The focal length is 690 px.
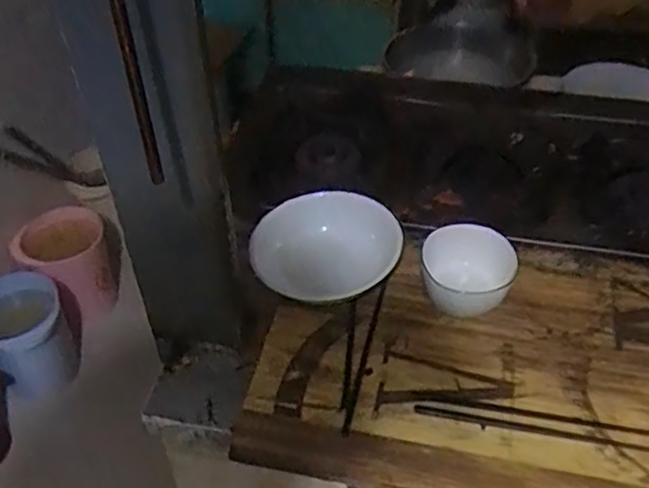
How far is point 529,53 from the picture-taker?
1334mm

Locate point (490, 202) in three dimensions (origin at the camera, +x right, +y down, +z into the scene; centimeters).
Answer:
(21.9, -5.5, 90.7)

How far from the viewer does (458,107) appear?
964mm

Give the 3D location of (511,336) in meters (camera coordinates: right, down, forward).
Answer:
(0.202, 0.100, 0.739)

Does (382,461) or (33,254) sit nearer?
(382,461)

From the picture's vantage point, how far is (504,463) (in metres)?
0.63

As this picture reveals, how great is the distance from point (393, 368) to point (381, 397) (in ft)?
0.13

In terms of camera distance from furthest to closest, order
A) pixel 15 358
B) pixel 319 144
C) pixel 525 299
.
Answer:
pixel 15 358, pixel 319 144, pixel 525 299

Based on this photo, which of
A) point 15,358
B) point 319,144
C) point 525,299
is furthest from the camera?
point 15,358

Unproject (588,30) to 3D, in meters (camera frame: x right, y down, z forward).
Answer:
(0.674, -0.545, 1.752)

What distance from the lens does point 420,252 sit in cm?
78.1

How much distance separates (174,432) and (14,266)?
1.35 meters

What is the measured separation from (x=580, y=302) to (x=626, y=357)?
0.08 meters

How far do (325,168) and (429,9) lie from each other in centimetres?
184.5

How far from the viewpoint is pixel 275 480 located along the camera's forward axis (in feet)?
2.41

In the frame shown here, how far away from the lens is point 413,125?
952mm

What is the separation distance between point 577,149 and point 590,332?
12.11 inches

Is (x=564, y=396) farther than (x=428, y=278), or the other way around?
(x=428, y=278)

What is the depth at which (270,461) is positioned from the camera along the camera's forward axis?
659 millimetres

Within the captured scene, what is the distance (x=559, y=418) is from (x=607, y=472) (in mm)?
64

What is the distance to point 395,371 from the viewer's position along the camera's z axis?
71.1 centimetres

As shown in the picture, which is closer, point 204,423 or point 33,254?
point 204,423

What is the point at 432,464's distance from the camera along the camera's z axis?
638mm
